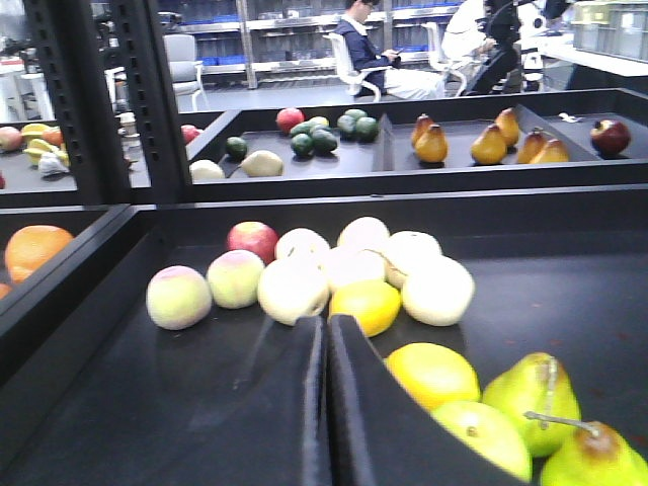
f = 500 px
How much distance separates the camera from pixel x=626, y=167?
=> 86 centimetres
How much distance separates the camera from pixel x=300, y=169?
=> 119 centimetres
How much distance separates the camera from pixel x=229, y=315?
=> 65 centimetres
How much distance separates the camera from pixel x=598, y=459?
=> 32 centimetres
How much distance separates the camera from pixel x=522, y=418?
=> 39 centimetres
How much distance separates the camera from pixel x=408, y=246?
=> 65 centimetres
